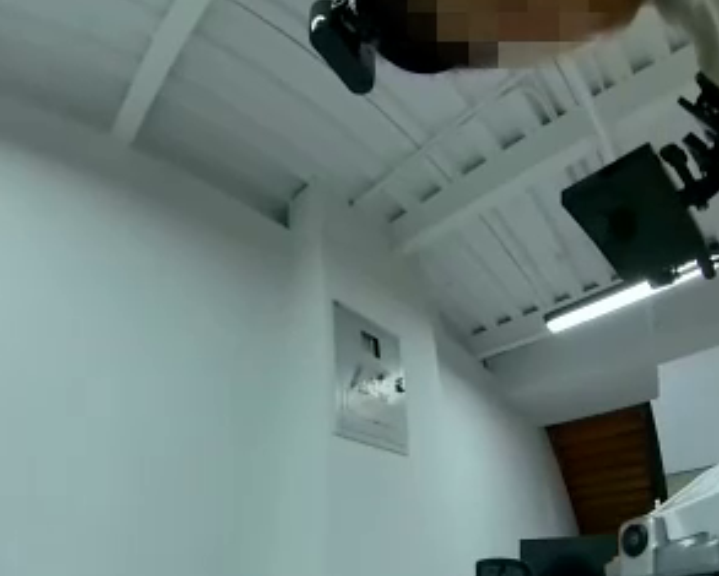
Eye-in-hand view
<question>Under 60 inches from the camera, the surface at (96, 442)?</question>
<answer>Yes.</answer>
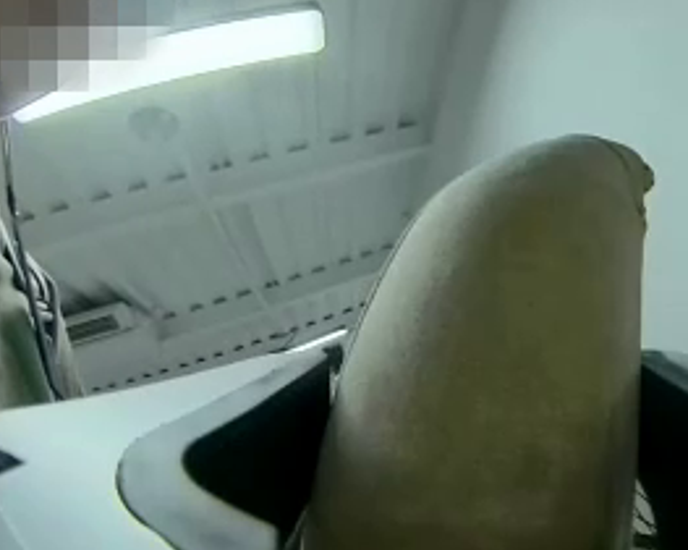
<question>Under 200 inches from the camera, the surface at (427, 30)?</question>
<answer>Yes.</answer>
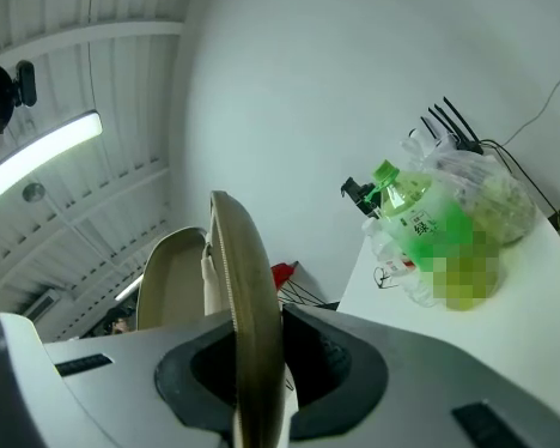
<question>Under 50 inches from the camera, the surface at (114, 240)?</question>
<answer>No.</answer>
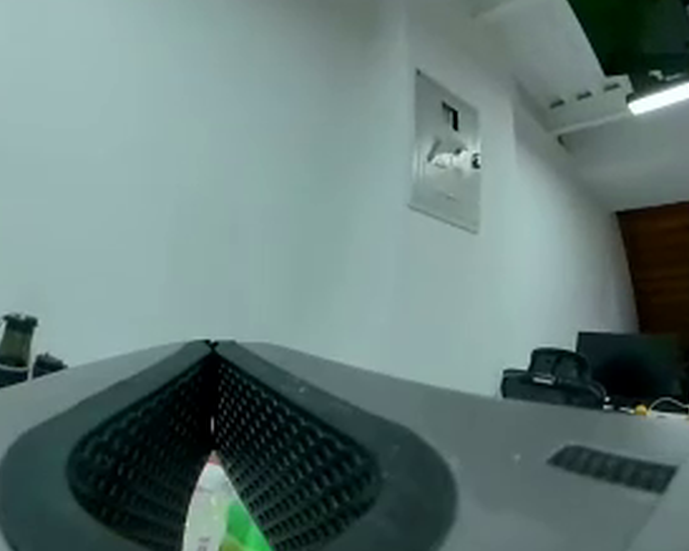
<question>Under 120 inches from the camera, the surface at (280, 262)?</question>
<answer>Yes.</answer>
